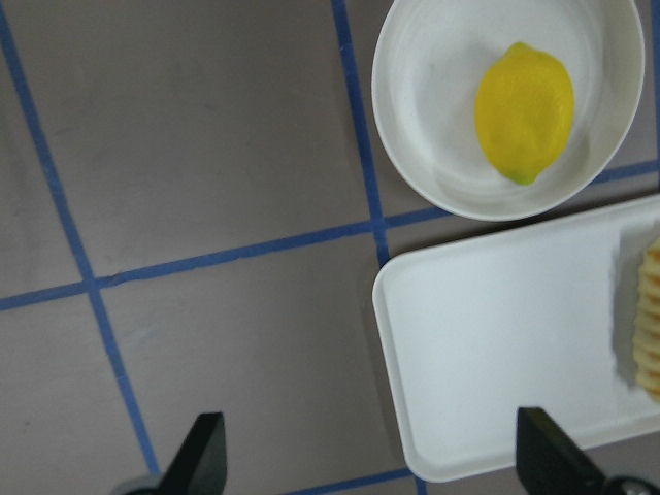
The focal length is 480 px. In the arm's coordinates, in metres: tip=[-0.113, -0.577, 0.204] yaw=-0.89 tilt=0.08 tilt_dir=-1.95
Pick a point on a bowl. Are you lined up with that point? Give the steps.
Bowl: pixel (438, 45)
Where the gripper would land: (337, 273)
Offset right in the image ≈ 0.071 m
Offset up in the image ≈ 0.160 m
Image right, in the arm's axes = (cos(yaw), sin(yaw)) = (cos(-0.89), sin(-0.89)) = (0.629, -0.777)
Image up, in the arm's axes = (-sin(yaw), cos(yaw)) = (0.777, 0.629)
Move = offset right * image right + offset up * image up = 0.071 * (0.629, -0.777) + 0.160 * (0.777, 0.629) = (0.169, 0.045) m
New position = tip + move = (-0.113, -0.577) + (0.169, 0.045) = (0.056, -0.532) m
Distance to move = sqrt(0.169^2 + 0.045^2) = 0.175 m
Lined up (within 0.02 m)? 0.175 >= 0.02, so no
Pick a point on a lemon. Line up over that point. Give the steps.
Lemon: pixel (526, 102)
Where the gripper would land: (337, 273)
Offset right in the image ≈ 0.127 m
Offset up in the image ≈ 0.121 m
Image right, in the arm's axes = (cos(yaw), sin(yaw)) = (cos(-0.89), sin(-0.89)) = (0.629, -0.777)
Image up, in the arm's axes = (-sin(yaw), cos(yaw)) = (0.777, 0.629)
Move = offset right * image right + offset up * image up = 0.127 * (0.629, -0.777) + 0.121 * (0.777, 0.629) = (0.174, -0.023) m
New position = tip + move = (-0.113, -0.577) + (0.174, -0.023) = (0.061, -0.600) m
Distance to move = sqrt(0.174^2 + (-0.023)^2) = 0.176 m
Lined up before the move (within 0.02 m)? 0.176 >= 0.02, so no
